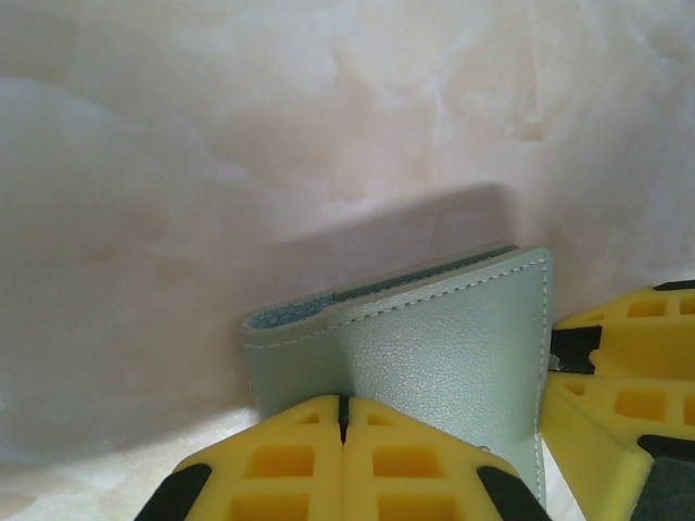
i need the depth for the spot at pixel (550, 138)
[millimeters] 117 millimeters
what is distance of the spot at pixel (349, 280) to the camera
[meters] 0.101 meters
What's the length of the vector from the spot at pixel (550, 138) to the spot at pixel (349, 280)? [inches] 2.8 inches
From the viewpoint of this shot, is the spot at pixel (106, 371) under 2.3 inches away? No
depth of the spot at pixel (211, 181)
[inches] 3.2 inches
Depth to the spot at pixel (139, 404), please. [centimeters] 8.7 centimeters
